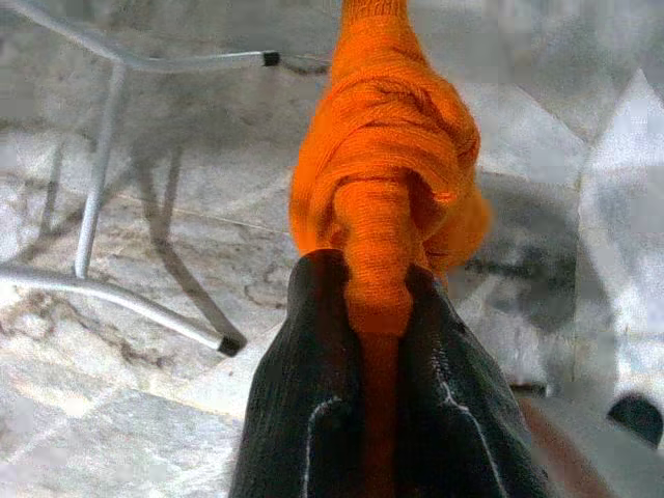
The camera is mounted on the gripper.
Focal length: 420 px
distance from camera to the spot at pixel <447, 104>? Tell me briefly. -> I'd say 87 millimetres.
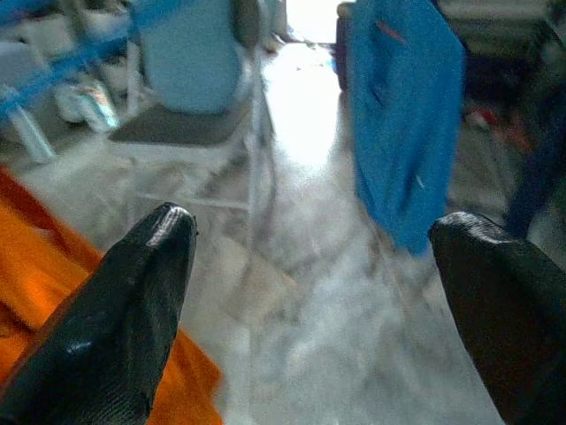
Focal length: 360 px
distance from camera to the spot at pixel <460, 327>? Tell me briefly. -> I'd say 88 millimetres.
